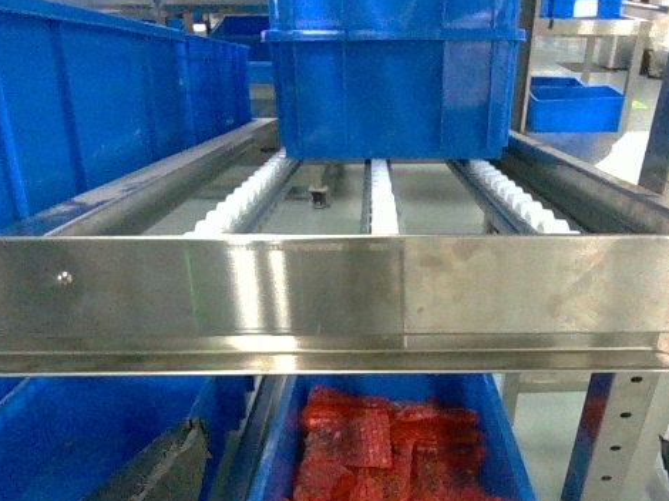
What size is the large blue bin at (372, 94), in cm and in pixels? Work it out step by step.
Physical size ~ 32.2 cm
Edge pixels: (278, 95), (512, 93)
Apparent size = sqrt((512 - 278)**2 + (95 - 93)**2) = 234 px
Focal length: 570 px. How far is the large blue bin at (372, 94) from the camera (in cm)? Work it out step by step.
Depth = focal length * physical size / apparent size = 570 * 32.2 / 234 = 78.4 cm
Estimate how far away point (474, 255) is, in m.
0.354
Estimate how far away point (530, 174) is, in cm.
77.2
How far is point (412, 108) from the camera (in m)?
0.792
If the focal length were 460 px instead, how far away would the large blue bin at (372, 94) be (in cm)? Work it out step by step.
Depth = focal length * physical size / apparent size = 460 * 32.2 / 234 = 63.3 cm
